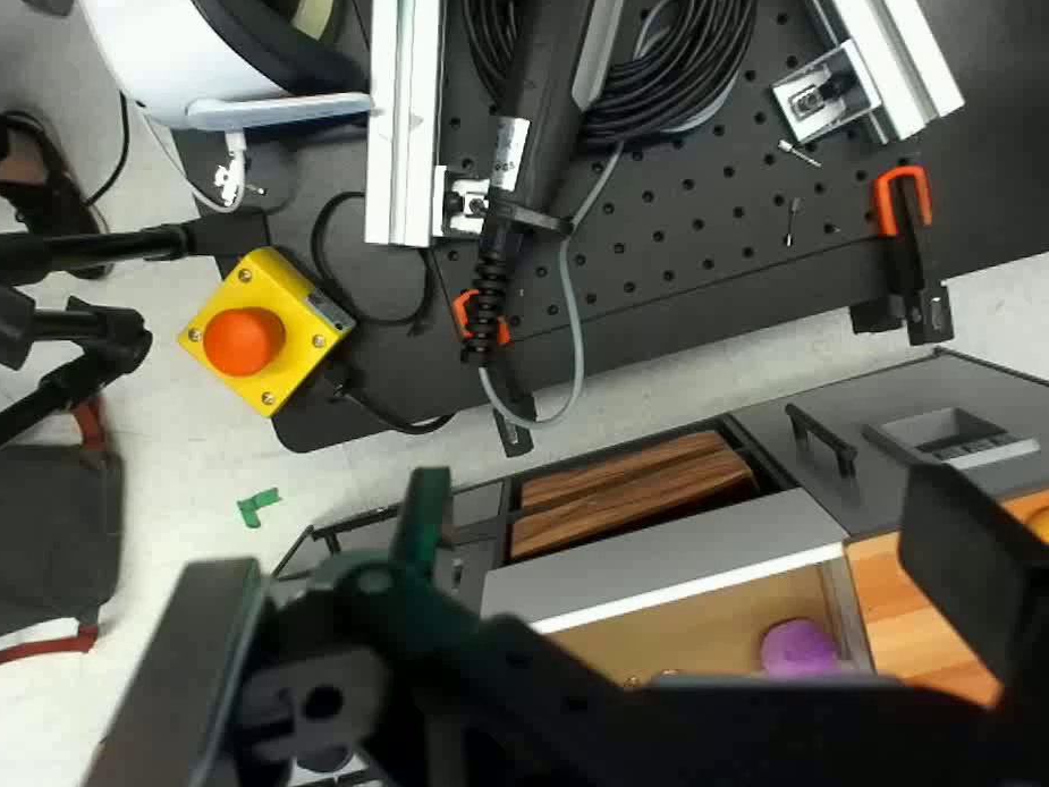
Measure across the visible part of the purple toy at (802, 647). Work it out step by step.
Real span ~ 7.1 cm
Endpoints: (761, 652), (833, 644)
Apparent span = sqrt((833 - 761)**2 + (652 - 644)**2) = 72 px
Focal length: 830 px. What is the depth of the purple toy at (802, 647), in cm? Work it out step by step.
Distance = focal length * real span / apparent span = 830 * 7.1 / 72 = 81.8 cm
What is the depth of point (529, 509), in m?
1.181
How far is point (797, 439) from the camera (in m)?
1.074
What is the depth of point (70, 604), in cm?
138.7
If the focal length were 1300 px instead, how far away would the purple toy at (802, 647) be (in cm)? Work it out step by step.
Distance = focal length * real span / apparent span = 1300 * 7.1 / 72 = 128.2 cm
